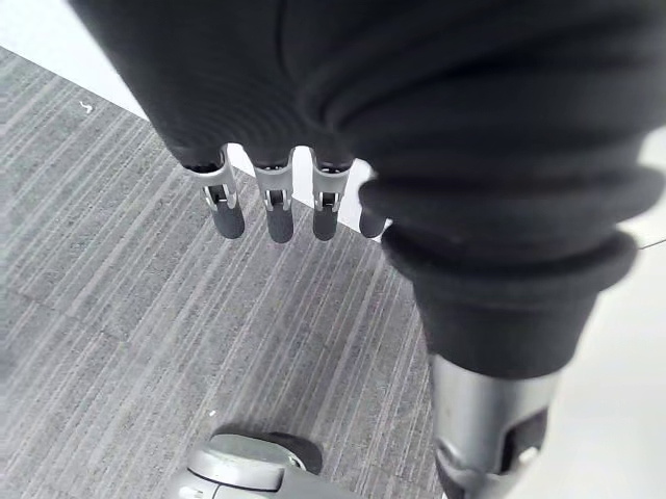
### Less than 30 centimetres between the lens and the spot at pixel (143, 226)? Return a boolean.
false

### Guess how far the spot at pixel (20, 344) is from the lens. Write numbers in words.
forty-five centimetres

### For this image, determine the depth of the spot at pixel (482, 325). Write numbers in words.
six centimetres

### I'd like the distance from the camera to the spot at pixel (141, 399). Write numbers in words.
forty-eight centimetres

